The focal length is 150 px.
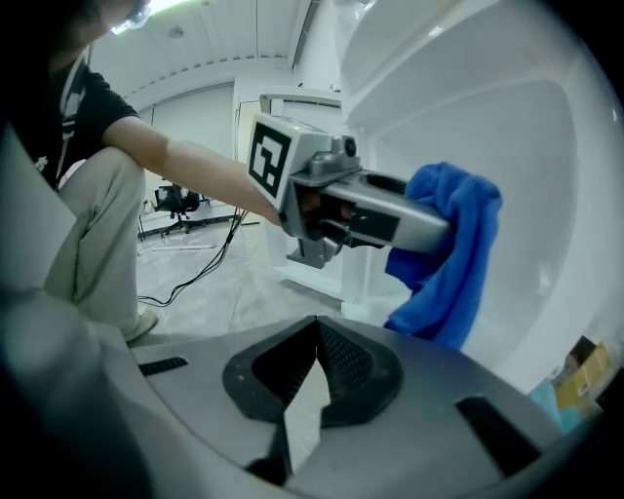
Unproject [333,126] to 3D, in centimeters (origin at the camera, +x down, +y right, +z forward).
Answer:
(-59.0, 10.1, 60.2)

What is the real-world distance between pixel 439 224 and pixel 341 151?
4.29 inches

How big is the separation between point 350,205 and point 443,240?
78mm

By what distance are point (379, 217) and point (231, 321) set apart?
396 mm

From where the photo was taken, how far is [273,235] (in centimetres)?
42.1

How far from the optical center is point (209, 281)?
502 millimetres

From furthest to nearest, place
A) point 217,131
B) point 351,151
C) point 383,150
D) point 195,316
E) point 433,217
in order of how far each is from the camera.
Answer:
point 217,131
point 195,316
point 383,150
point 351,151
point 433,217

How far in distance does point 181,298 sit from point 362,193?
60.2 centimetres

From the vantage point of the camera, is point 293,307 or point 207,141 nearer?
point 293,307

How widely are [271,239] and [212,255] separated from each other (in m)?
0.611

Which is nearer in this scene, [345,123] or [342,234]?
[342,234]

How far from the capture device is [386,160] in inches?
7.94

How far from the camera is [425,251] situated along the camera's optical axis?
10.0 centimetres

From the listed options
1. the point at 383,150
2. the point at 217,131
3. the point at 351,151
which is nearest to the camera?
the point at 351,151

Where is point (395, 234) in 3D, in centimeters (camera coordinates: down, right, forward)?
(-0.9, 6.2, 10.3)

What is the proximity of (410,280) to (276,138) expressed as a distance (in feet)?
0.562

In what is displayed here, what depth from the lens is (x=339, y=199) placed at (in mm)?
118

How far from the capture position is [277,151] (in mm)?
112

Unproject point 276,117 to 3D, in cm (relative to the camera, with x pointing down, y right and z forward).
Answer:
(-12.1, -3.5, 10.9)

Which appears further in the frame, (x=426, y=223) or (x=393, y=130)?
(x=393, y=130)

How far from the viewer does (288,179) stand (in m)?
0.116

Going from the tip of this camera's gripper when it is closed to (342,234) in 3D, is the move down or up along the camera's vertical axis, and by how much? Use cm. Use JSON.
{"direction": "up", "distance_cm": 6.4}

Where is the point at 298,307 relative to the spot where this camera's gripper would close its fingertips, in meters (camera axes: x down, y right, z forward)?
(0.109, -0.032, 0.266)

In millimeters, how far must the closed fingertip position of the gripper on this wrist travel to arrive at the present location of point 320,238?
69

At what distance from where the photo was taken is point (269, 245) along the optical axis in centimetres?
43.0

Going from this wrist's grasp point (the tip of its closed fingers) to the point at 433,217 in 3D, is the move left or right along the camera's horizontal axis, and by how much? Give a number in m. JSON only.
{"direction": "right", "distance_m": 0.094}

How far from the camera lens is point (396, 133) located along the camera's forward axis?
161 millimetres
